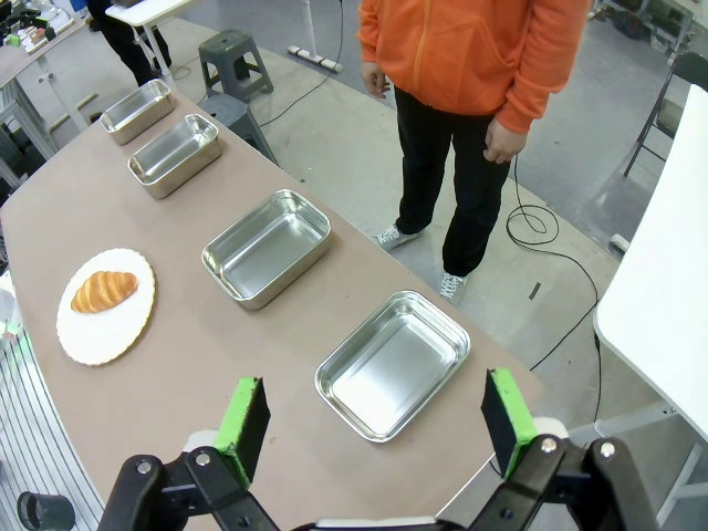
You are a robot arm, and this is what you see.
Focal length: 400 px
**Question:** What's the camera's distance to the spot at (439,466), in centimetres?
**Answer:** I'd say 46.4 centimetres.

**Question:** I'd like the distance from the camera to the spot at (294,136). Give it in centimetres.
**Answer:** I'd say 210.1 centimetres.

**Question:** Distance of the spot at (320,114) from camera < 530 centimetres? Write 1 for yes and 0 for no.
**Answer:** 1

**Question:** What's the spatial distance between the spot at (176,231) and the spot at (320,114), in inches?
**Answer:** I'd say 68.1 inches.

